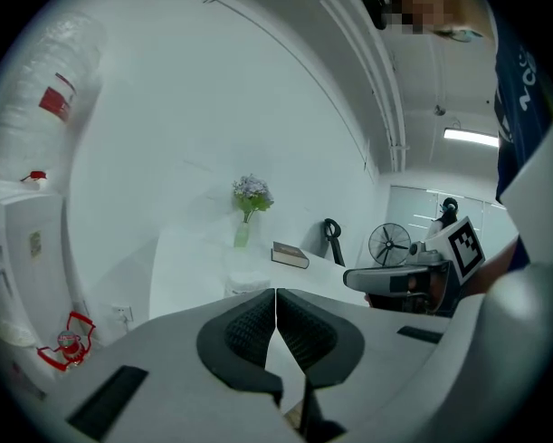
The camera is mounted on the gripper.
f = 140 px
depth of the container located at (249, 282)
19.3 centimeters.
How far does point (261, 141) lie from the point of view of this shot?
67.0 centimeters.
